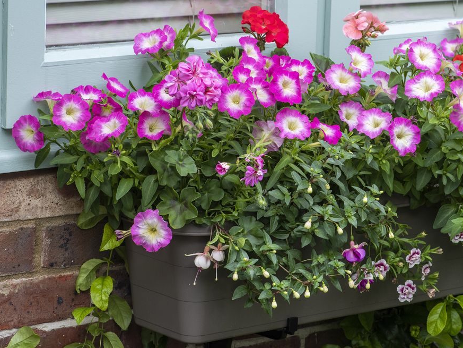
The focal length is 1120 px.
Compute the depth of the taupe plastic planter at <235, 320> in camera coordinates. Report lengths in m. About 1.781 m.
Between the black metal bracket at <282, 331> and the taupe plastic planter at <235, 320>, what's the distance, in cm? 11.2 cm
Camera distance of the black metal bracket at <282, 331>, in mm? About 1859 mm from the camera.
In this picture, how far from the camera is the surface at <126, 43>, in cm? Its depth is about 187.1 cm.
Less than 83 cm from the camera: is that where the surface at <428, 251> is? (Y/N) N
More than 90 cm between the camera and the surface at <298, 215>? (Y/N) Y
